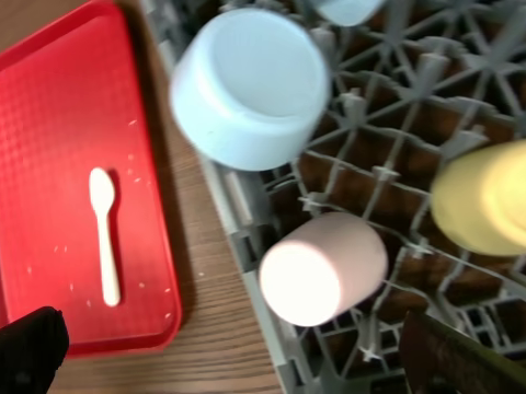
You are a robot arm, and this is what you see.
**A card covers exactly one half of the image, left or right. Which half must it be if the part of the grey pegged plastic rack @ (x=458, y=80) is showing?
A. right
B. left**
B.

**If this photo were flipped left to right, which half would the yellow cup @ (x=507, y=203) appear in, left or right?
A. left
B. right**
A.

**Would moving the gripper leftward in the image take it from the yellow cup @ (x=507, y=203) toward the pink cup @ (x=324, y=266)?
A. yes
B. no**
A.

